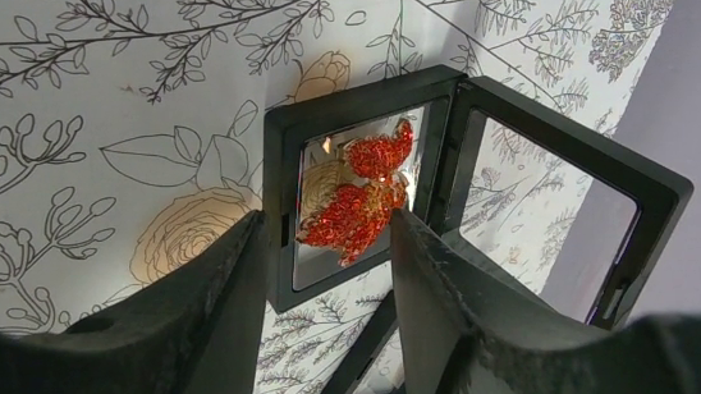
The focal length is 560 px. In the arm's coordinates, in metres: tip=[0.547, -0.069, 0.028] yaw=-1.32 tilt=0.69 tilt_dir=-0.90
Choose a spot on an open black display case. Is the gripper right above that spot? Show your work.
Open black display case: pixel (463, 131)
Spot straight below the gripper: (321, 210)
Offset right in the image ≈ 0.056 m
Offset up in the image ≈ 0.003 m
Image right, in the arm's axes = (cos(yaw), sin(yaw)) = (cos(-1.32), sin(-1.32)) = (0.248, -0.969)
Image up, in the arm's axes = (-sin(yaw), cos(yaw)) = (0.969, 0.248)
Move = offset right × image right + offset up × image up = 0.056 × (0.248, -0.969) + 0.003 × (0.969, 0.248) = (0.017, -0.054) m
New position = tip + move = (0.547, -0.069) + (0.017, -0.054) = (0.564, -0.123) m
Length of the move = √(0.017² + (-0.054)²) = 0.057 m
Lined up (within 0.02 m)? 0.057 ≥ 0.02, so no
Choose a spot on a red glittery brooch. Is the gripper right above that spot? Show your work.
Red glittery brooch: pixel (358, 192)
Spot straight below the gripper: (321, 210)
Offset right in the image ≈ 0.012 m
Offset up in the image ≈ 0.000 m
Image right, in the arm's axes = (cos(yaw), sin(yaw)) = (cos(-1.32), sin(-1.32)) = (0.248, -0.969)
Image up, in the arm's axes = (-sin(yaw), cos(yaw)) = (0.969, 0.248)
Move = offset right × image right + offset up × image up = 0.012 × (0.248, -0.969) + 0.000 × (0.969, 0.248) = (0.003, -0.012) m
New position = tip + move = (0.547, -0.069) + (0.003, -0.012) = (0.550, -0.081) m
Length of the move = √(0.003² + (-0.012)²) = 0.012 m
Lined up (within 0.02 m)? 0.012 < 0.02, so yes
